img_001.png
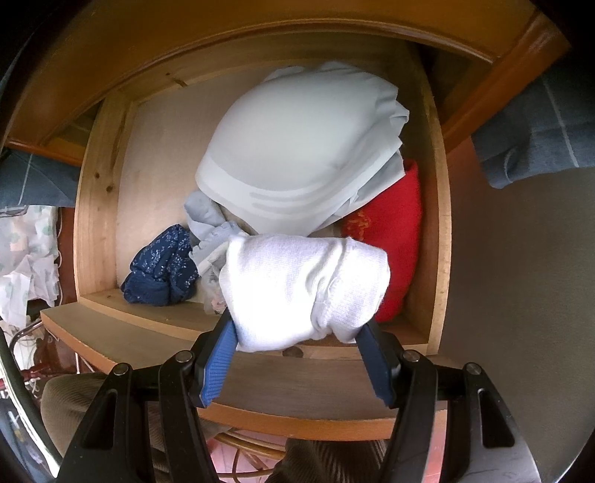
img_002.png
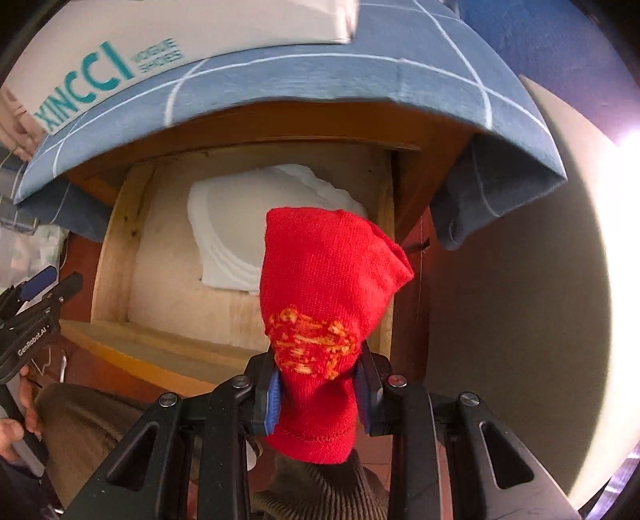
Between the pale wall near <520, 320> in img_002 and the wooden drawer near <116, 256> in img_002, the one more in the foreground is the pale wall.
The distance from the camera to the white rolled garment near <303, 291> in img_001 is 89mm.
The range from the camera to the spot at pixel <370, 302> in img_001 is 85mm.
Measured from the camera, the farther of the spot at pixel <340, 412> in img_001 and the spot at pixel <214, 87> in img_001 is the spot at pixel <214, 87> in img_001.
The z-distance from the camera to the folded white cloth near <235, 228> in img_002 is 229mm.
